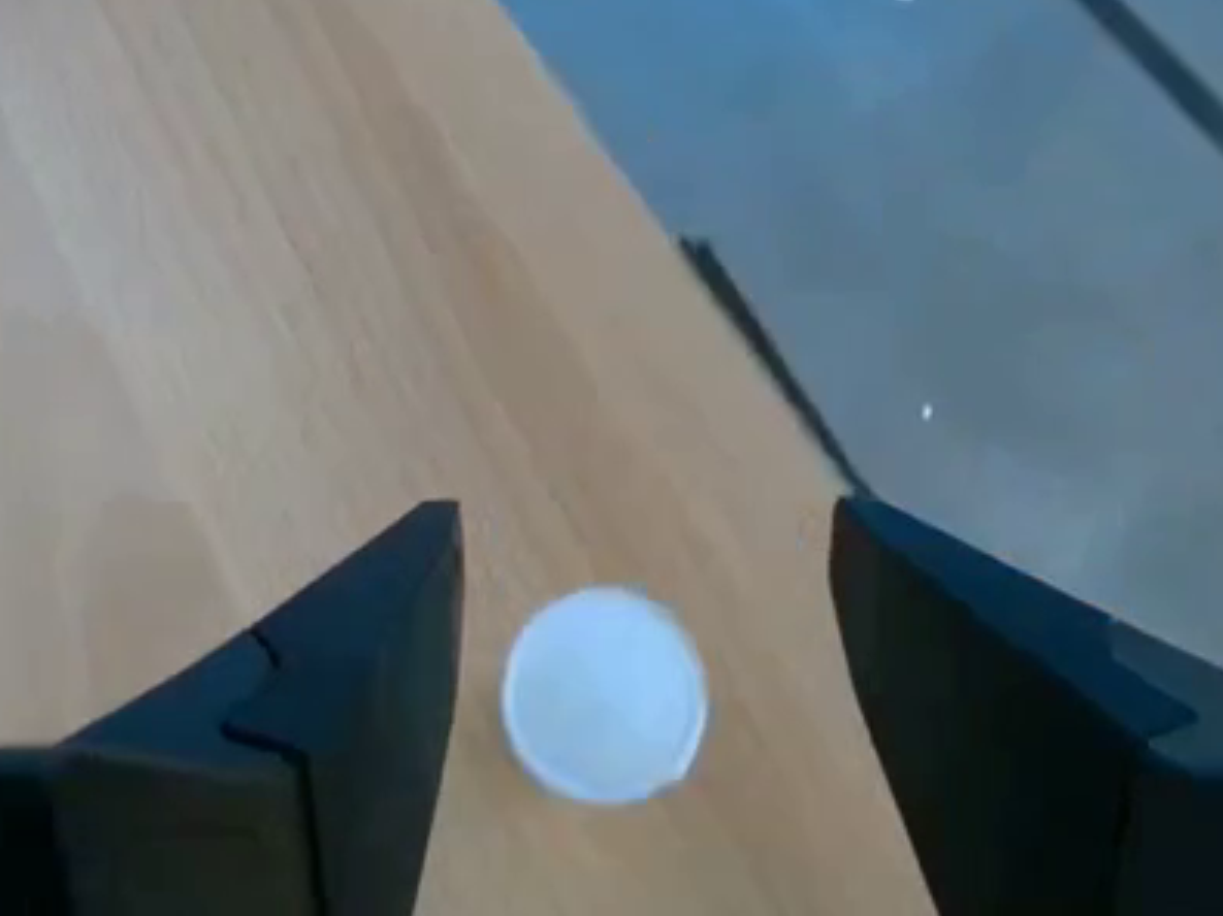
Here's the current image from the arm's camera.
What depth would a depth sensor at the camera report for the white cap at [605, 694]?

12.7 cm or so.

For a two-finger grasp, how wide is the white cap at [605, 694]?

Just about 2.7 cm.

